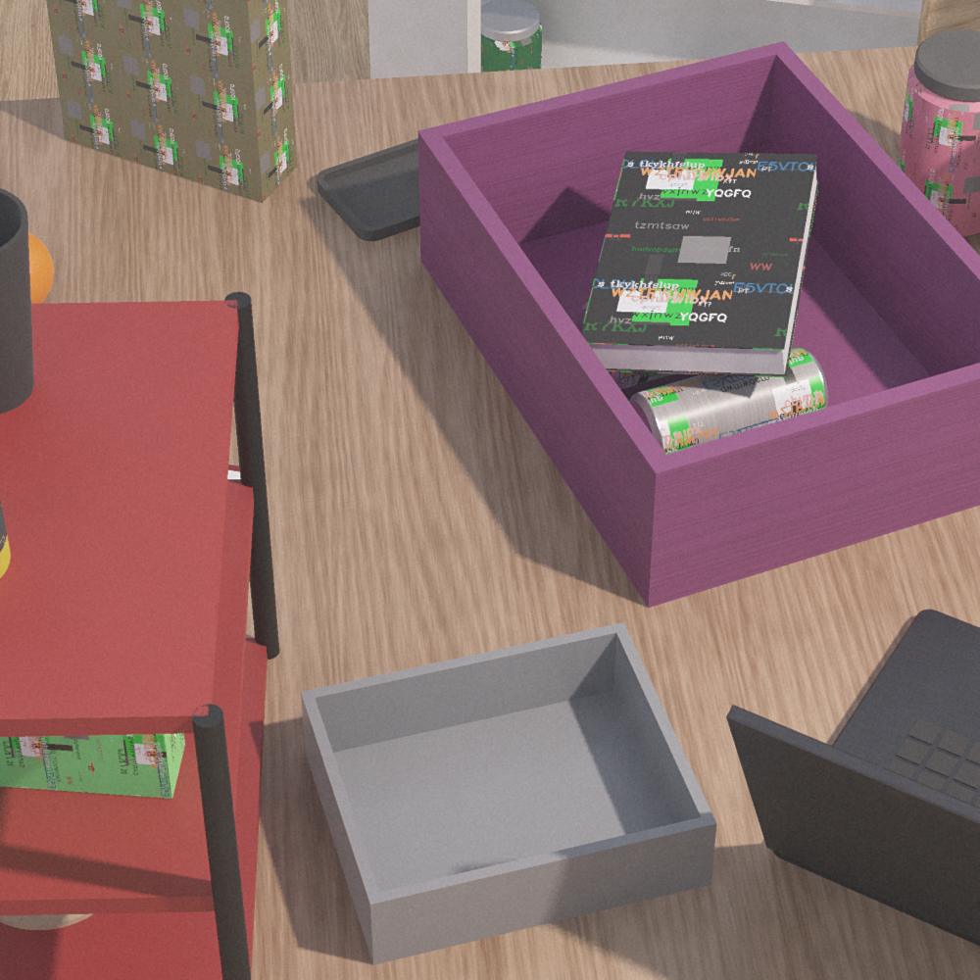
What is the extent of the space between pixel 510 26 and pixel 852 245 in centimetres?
129.7

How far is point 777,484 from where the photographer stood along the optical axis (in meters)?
1.683

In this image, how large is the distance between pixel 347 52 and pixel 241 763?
1.872m

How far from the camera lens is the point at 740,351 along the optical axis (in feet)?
5.735

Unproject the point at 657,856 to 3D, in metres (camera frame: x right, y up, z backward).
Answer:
(0.097, -0.212, -1.509)

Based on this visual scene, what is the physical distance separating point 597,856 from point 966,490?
432mm

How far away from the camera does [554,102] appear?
75.76 inches

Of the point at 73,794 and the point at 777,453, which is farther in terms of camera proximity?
the point at 777,453

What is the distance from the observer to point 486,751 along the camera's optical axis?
5.301 ft

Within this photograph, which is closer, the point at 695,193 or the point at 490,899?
the point at 490,899

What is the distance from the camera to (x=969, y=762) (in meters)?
1.597

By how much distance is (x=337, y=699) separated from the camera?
1584 millimetres

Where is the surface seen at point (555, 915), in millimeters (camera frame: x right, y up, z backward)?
(38, -248, -1519)

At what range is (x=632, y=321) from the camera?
1.775 meters

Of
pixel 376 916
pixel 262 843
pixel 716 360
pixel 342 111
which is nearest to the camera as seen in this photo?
pixel 376 916

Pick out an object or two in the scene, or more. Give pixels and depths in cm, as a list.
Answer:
- bin (505, 792): 159.2 cm
- book (703, 264): 180.7 cm

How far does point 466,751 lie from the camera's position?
161.6cm

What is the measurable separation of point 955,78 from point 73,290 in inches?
26.45
